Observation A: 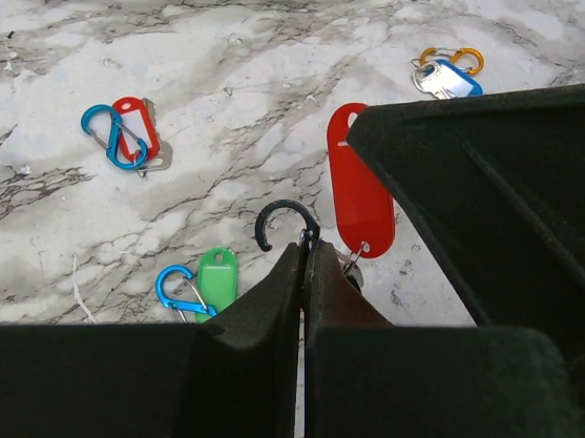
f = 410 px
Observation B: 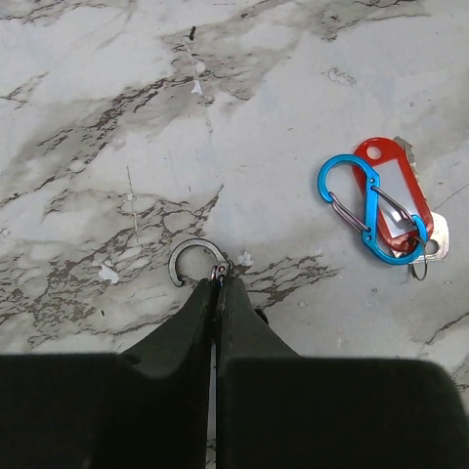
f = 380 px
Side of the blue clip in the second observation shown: right.
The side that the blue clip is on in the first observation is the left.
